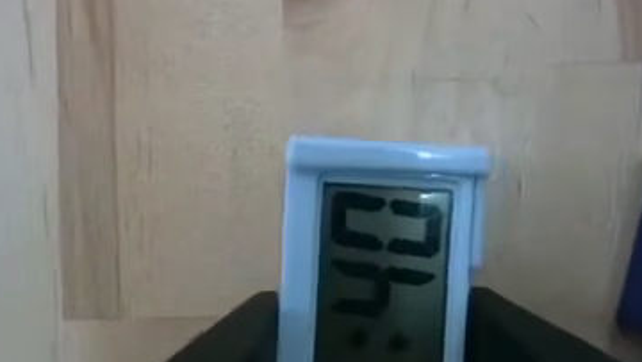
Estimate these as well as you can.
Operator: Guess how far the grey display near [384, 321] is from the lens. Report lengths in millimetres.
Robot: 93 mm.
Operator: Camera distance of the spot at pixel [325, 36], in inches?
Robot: 4.3 in.
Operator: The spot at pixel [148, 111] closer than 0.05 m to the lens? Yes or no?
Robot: No.
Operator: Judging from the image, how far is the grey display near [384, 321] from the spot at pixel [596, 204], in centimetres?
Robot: 4.7 cm.
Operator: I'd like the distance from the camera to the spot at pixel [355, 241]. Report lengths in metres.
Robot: 0.094 m.
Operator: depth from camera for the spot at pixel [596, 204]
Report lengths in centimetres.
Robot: 10.7 cm.
